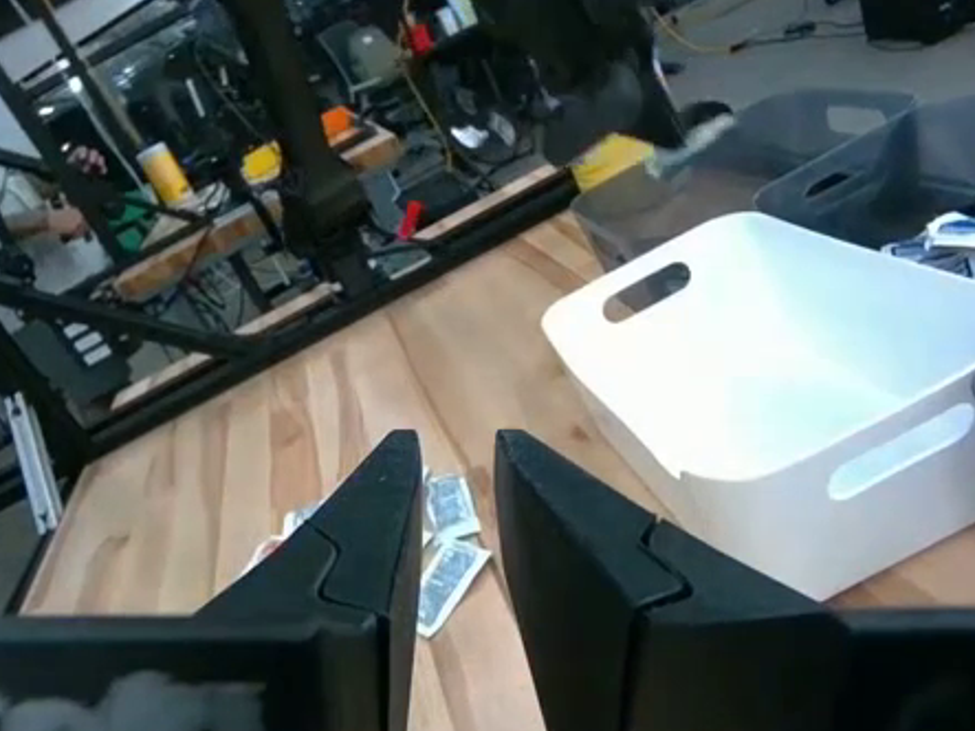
Question: Should the end effector go left or right so it's aligned with the white bin at column 775, row 386?
Answer: Right

Question: Going 40 cm along the direction the fingers point: short of the white bin at column 775, row 386 still? Reply YES or NO.
Answer: NO

